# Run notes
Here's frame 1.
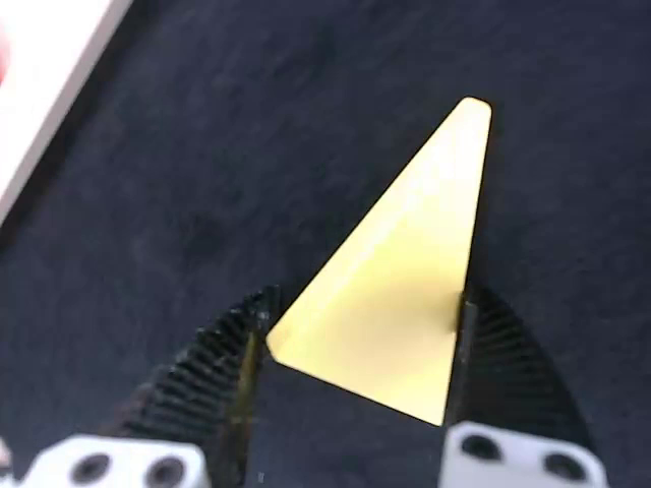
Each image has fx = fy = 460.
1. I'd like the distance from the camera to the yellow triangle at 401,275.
116mm
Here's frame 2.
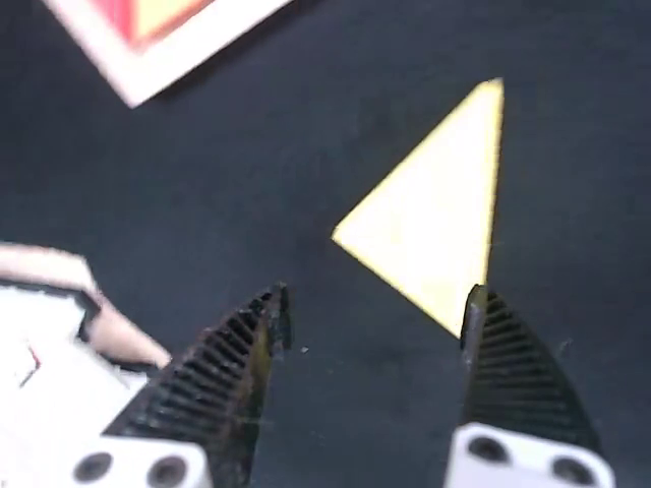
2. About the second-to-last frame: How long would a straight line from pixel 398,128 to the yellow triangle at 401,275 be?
36mm
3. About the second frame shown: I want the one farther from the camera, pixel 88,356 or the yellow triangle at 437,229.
Pixel 88,356
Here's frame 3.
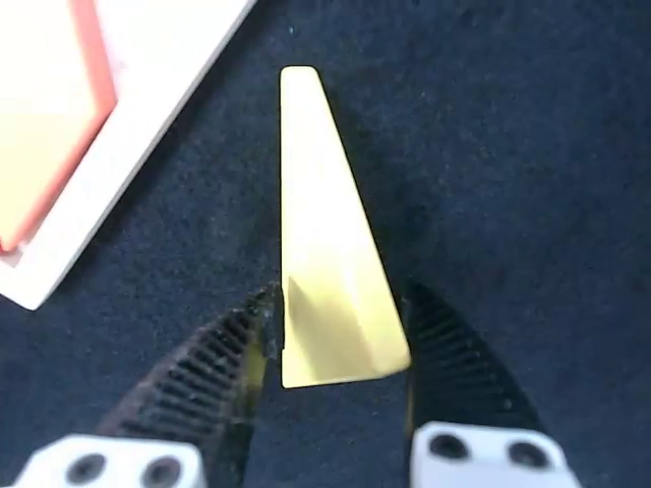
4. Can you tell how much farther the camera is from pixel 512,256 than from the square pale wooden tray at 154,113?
25mm
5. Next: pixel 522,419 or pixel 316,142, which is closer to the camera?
Pixel 522,419
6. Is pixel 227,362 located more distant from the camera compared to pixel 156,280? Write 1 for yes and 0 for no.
0
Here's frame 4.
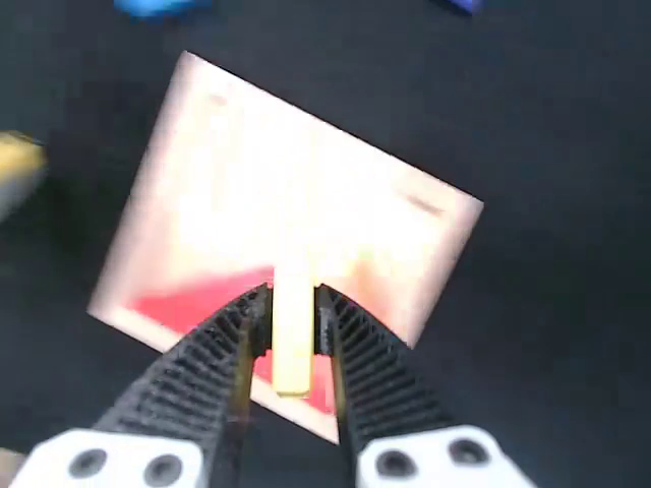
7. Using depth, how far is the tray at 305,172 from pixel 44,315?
143mm
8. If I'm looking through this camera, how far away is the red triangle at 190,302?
213mm
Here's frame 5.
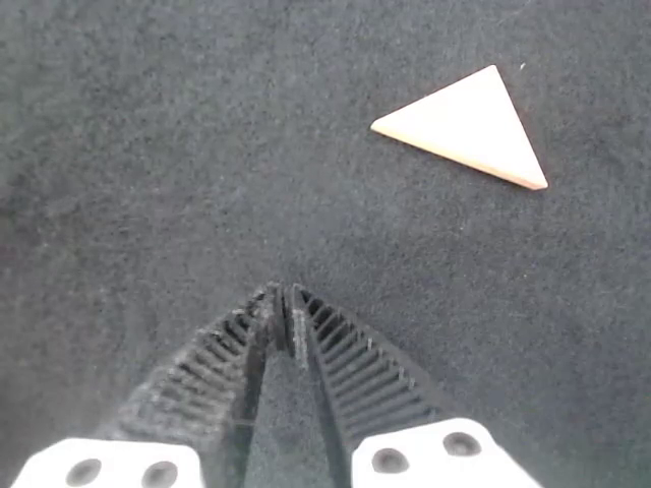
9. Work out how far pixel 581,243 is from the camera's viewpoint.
133mm
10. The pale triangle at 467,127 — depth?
123mm
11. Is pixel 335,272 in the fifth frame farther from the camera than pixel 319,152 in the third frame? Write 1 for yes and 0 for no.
1
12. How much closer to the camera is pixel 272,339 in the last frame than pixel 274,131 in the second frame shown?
34mm
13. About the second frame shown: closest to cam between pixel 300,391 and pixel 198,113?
Pixel 198,113
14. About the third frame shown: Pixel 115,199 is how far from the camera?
119mm
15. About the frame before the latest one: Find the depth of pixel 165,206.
210mm
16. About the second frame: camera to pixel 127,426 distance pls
83mm
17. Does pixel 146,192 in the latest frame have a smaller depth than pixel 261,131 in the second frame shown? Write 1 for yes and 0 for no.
1
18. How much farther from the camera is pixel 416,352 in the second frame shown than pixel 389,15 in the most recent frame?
72mm
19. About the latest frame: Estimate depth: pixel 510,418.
133mm
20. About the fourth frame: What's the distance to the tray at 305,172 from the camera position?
203mm
